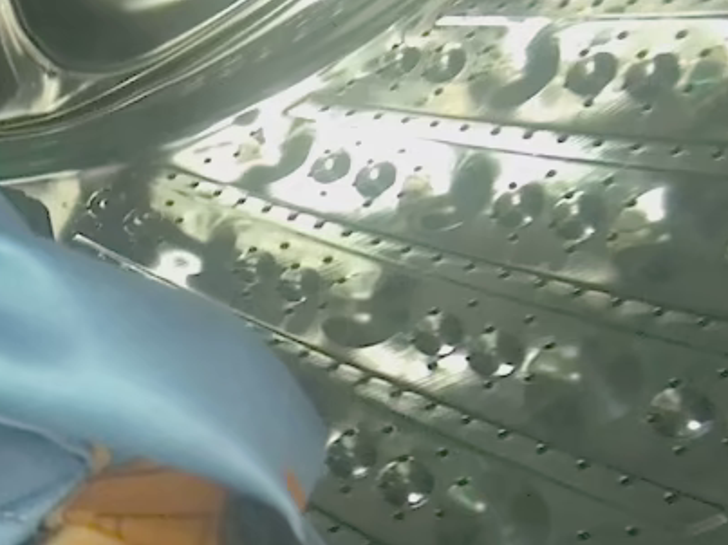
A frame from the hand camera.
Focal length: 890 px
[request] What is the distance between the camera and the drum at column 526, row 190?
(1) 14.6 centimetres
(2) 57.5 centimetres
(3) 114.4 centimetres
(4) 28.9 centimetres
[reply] (4) 28.9 centimetres
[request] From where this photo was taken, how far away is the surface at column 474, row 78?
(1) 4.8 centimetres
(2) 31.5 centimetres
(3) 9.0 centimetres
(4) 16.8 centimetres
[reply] (2) 31.5 centimetres
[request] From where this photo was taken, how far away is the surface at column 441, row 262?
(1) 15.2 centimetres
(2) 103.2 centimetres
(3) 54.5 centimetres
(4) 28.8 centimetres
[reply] (4) 28.8 centimetres
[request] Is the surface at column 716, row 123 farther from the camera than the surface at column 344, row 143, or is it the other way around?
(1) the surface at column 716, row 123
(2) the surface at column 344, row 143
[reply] (2) the surface at column 344, row 143
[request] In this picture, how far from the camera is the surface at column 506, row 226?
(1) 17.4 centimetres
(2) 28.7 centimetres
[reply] (2) 28.7 centimetres
